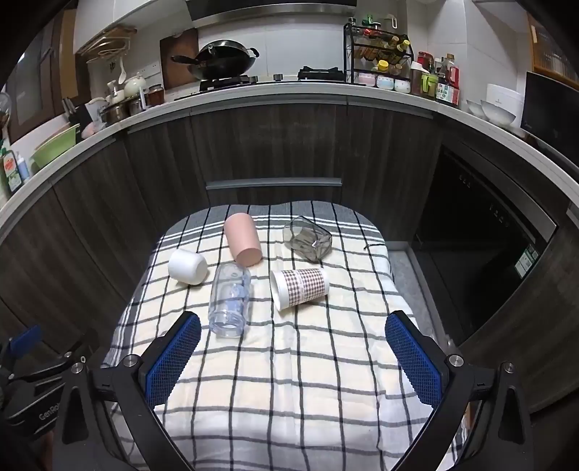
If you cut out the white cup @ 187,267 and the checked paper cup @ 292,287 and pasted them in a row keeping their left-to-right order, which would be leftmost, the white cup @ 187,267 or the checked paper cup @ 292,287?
the white cup
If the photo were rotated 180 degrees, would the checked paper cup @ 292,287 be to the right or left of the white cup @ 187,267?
left
